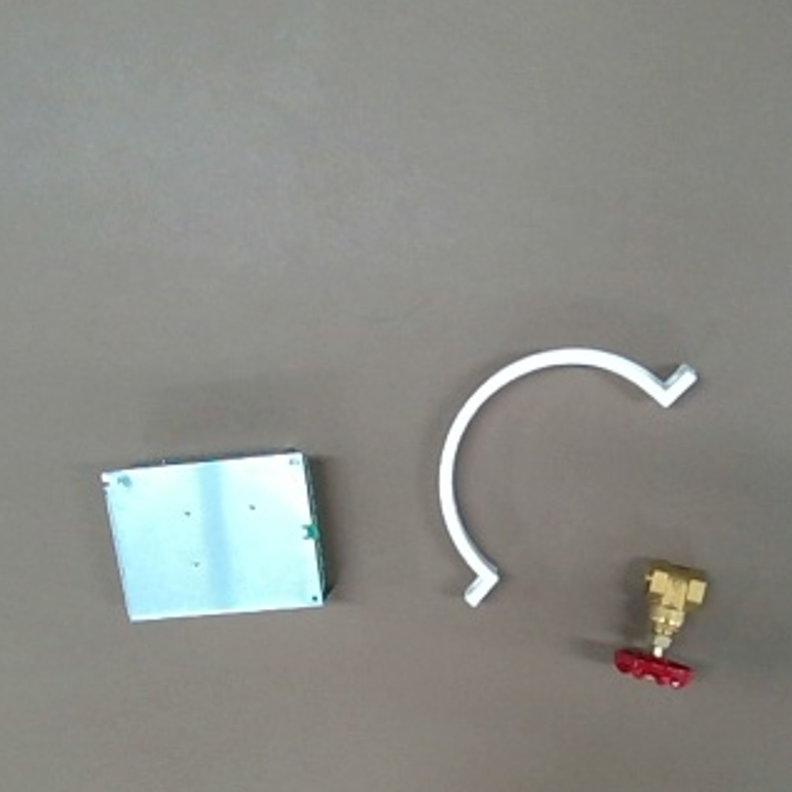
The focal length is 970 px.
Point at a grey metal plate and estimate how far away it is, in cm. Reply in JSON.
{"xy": [218, 535], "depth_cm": 60.8}
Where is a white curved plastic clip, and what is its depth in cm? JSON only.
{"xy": [573, 356], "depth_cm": 58.9}
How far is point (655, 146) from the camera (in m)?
0.570
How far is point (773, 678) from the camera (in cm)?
63.6
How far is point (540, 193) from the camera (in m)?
0.582
